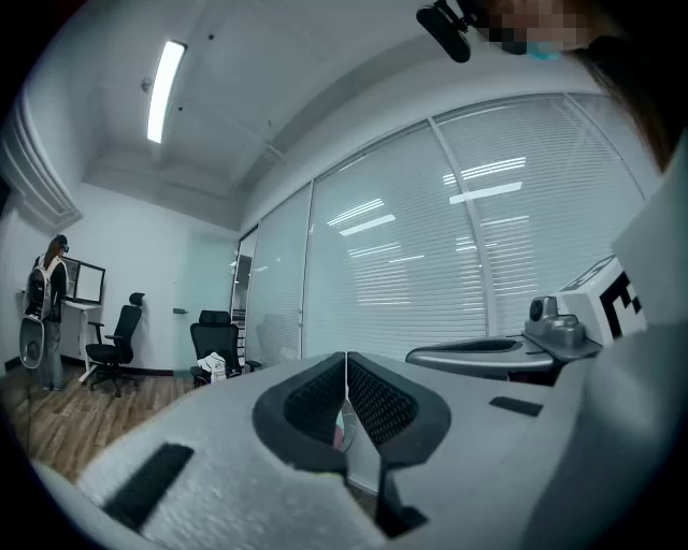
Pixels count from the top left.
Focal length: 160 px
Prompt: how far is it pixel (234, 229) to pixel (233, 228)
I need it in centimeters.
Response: about 2.9 centimeters

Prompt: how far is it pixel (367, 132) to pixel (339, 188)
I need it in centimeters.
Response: about 61.5 centimeters

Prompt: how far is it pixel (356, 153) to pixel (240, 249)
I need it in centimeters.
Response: about 252.4 centimeters

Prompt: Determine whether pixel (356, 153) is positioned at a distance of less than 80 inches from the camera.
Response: yes

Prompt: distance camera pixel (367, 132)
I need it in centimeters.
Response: about 114.5 centimeters

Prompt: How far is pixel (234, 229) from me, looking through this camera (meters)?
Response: about 2.588 meters

